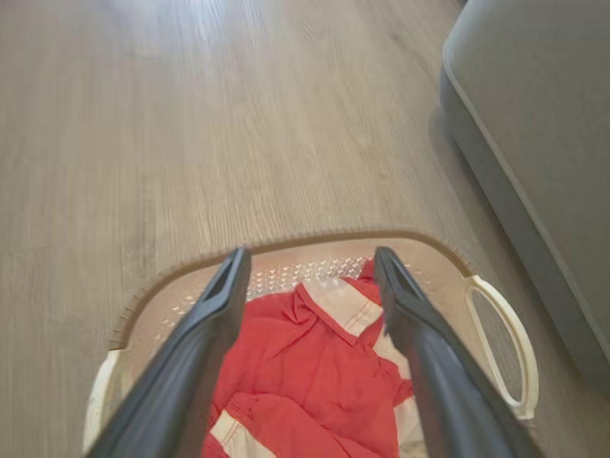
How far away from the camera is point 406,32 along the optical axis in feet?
2.099

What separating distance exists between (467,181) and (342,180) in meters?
0.215

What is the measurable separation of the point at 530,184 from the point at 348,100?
12.66 inches

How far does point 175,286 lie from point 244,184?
0.231 meters

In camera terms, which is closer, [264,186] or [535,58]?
[535,58]

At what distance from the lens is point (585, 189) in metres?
0.279

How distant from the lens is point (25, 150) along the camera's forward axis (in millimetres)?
421

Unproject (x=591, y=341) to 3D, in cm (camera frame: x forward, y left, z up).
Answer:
(30.5, -30.2, -12.0)

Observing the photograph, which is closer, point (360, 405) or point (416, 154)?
point (360, 405)

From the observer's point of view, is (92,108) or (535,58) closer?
(535,58)

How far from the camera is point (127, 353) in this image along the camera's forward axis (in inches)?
8.69

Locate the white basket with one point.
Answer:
(499, 331)

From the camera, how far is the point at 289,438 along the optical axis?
264 millimetres

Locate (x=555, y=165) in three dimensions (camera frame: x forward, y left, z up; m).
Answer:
(0.301, -0.259, 0.065)

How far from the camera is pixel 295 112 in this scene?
50.9 cm

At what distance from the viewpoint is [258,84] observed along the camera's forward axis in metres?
0.522

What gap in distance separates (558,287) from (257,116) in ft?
1.535

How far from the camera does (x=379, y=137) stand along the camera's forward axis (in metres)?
0.511
